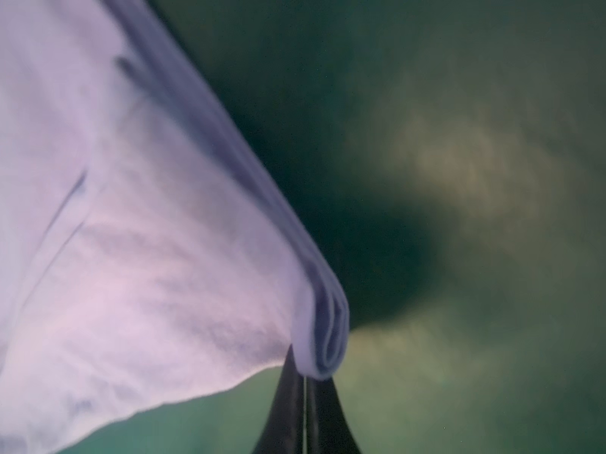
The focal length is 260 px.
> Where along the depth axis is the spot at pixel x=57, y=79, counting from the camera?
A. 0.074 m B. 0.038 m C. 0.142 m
A
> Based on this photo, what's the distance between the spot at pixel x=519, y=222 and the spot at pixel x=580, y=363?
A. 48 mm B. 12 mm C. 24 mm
A
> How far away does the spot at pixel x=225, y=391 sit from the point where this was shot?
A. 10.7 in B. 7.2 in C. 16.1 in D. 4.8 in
D
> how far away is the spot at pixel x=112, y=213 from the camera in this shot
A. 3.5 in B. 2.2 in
A
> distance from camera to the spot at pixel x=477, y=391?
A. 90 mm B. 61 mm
A
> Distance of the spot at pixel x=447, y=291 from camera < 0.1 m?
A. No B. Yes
B
